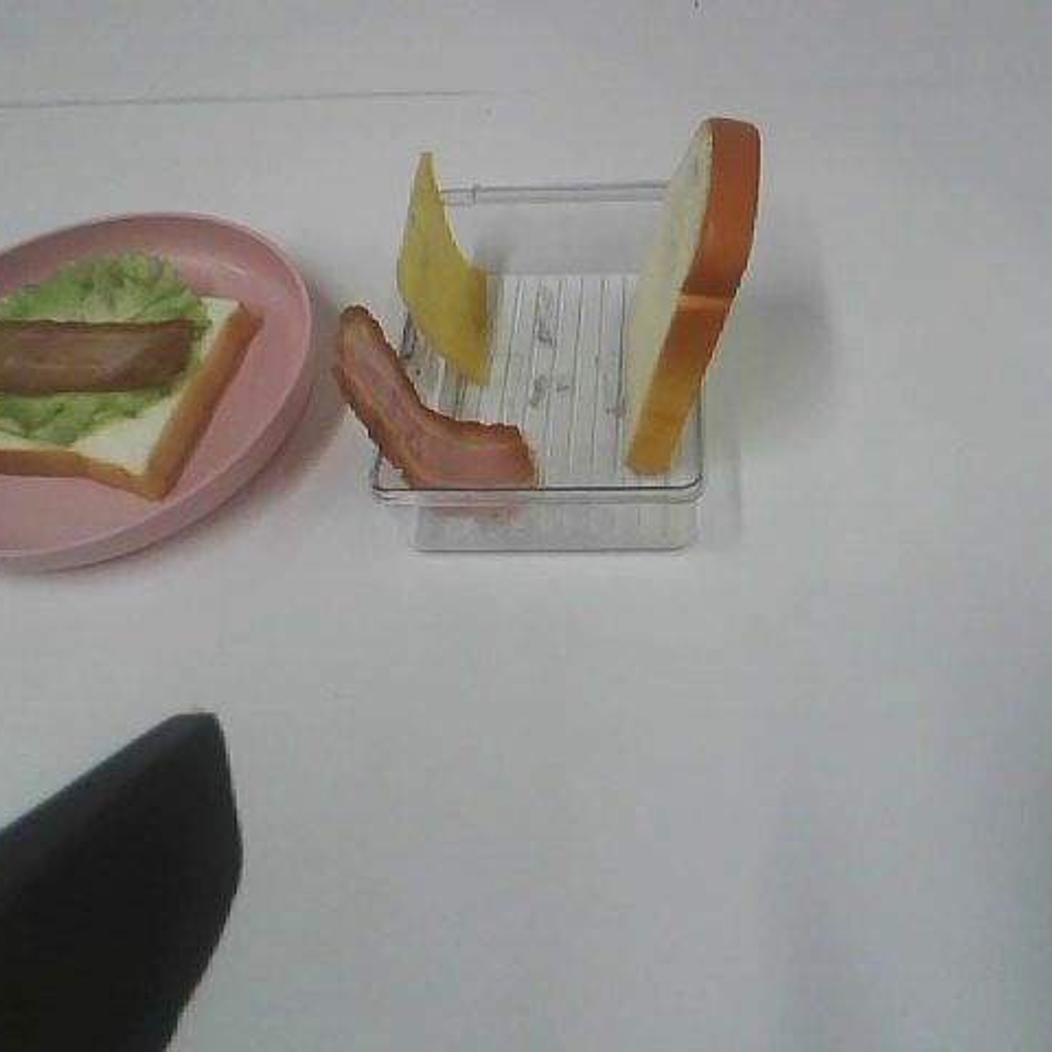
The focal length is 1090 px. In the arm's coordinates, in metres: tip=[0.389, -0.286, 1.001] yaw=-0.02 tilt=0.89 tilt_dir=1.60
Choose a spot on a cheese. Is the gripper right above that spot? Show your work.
Cheese: at (443, 290)
Spot straight below the gripper: (665, 1009)
Error right in the image: about -0.098 m
Error up in the image: about 0.309 m
Image right, in the arm's axes = (cos(yaw), sin(yaw)) = (cos(-0.02), sin(-0.02)) = (1.000, -0.020)
Image up, in the arm's axes = (-sin(yaw), cos(yaw)) = (0.020, 1.000)
Move = error right * image right + error up * image up = -0.098 * (1.000, -0.020) + 0.309 * (0.020, 1.000) = (-0.092, 0.311) m
Goal = tip + move = (0.389, -0.286) + (-0.092, 0.311) = (0.297, 0.025) m
Length of the move = sqrt((-0.092)^2 + 0.311^2) = 0.324 m
Lined up (within 0.02 m)? 0.324 >= 0.02, so no
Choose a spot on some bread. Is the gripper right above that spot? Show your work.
Bread: at (695, 261)
Spot straight below the gripper: (665, 1009)
Error right in the image: about 0.017 m
Error up in the image: about 0.236 m
Image right, in the arm's axes = (cos(yaw), sin(yaw)) = (cos(-0.02), sin(-0.02)) = (1.000, -0.020)
Image up, in the arm's axes = (-sin(yaw), cos(yaw)) = (0.020, 1.000)
Move = error right * image right + error up * image up = 0.017 * (1.000, -0.020) + 0.236 * (0.020, 1.000) = (0.022, 0.236) m
Goal = tip + move = (0.389, -0.286) + (0.022, 0.236) = (0.411, -0.050) m
Length of the move = sqrt(0.022^2 + 0.236^2) = 0.237 m
Lined up (within 0.02 m)? 0.237 >= 0.02, so no
